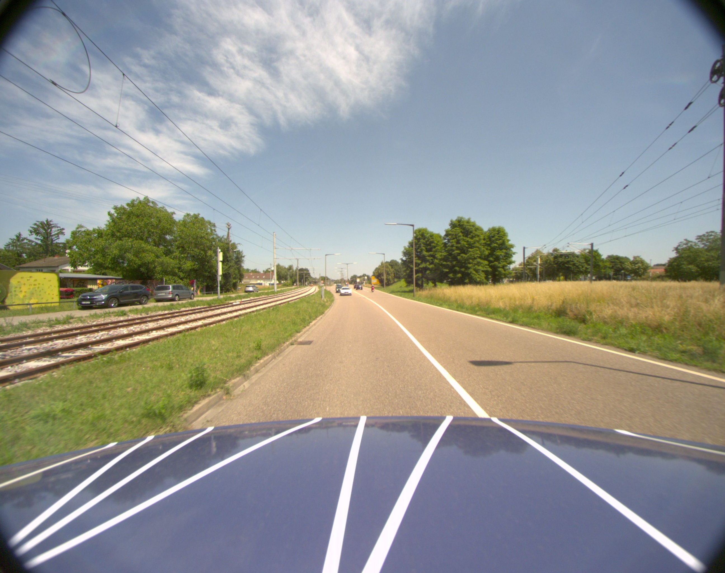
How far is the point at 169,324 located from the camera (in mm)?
10670

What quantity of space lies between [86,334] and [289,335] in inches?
321

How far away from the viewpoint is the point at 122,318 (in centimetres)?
1210

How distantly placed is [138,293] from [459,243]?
3512cm

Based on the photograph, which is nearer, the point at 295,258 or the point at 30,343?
the point at 30,343

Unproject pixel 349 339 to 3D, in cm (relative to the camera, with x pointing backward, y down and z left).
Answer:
(-814, 160, 46)

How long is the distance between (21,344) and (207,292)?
37.3m

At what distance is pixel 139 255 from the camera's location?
1231 inches

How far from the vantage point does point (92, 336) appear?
8373 mm

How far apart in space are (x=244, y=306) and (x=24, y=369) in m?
14.2

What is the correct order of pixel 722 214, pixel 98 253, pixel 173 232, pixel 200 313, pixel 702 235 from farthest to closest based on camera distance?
pixel 702 235 > pixel 173 232 > pixel 98 253 > pixel 200 313 > pixel 722 214

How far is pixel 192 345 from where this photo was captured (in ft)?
19.4

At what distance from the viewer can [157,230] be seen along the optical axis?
34.6m

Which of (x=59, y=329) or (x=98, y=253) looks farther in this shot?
(x=98, y=253)

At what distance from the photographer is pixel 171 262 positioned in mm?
33870

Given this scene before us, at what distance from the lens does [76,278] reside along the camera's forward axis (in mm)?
36132

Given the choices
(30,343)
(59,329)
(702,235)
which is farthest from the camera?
(702,235)

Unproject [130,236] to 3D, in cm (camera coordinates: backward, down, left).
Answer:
(-3115, -647, 2857)

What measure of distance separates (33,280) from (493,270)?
168 feet

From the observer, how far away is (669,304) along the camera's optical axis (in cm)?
767

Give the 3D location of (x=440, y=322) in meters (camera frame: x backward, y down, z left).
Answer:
(-11.78, 1.51, -3.55)

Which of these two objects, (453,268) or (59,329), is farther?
(453,268)

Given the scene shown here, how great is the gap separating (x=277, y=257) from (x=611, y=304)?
4118cm
